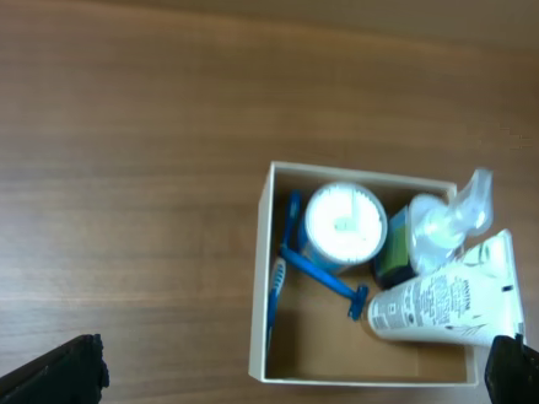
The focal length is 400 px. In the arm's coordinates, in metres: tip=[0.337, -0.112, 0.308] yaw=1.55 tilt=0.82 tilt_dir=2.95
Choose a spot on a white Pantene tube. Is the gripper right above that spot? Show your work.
White Pantene tube: pixel (453, 306)
Going straight down, the gripper lands at: (235, 357)
Gap right in the picture ≈ 0.146 m
Gap up in the picture ≈ 0.036 m
Picture right, in the arm's axes = (cos(yaw), sin(yaw)) = (cos(1.55), sin(1.55)) = (0.021, 1.000)
Picture up, in the arm's axes = (-sin(yaw), cos(yaw)) = (-1.000, 0.021)
Move = gap right × picture right + gap up × picture up = 0.146 × (0.021, 1.000) + 0.036 × (-1.000, 0.021) = (-0.033, 0.147) m
Target = tip + move = (0.337, -0.112) + (-0.033, 0.147) = (0.304, 0.035) m
Distance to move = √((-0.033)² + 0.147²) = 0.151 m
Lined up (within 0.02 m)? 0.151 ≥ 0.02, so no
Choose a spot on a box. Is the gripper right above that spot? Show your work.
Box: pixel (325, 353)
Going straight down, the gripper lands at: (235, 357)
Gap right in the picture ≈ 0.093 m
Gap up in the picture ≈ 0.006 m
Picture right, in the arm's axes = (cos(yaw), sin(yaw)) = (cos(1.55), sin(1.55)) = (0.021, 1.000)
Picture up, in the arm's axes = (-sin(yaw), cos(yaw)) = (-1.000, 0.021)
Move = gap right × picture right + gap up × picture up = 0.093 × (0.021, 1.000) + 0.006 × (-1.000, 0.021) = (-0.004, 0.093) m
Target = tip + move = (0.337, -0.112) + (-0.004, 0.093) = (0.333, -0.019) m
Distance to move = √((-0.004)² + 0.093²) = 0.093 m
Lined up (within 0.02 m)? 0.093 ≥ 0.02, so no
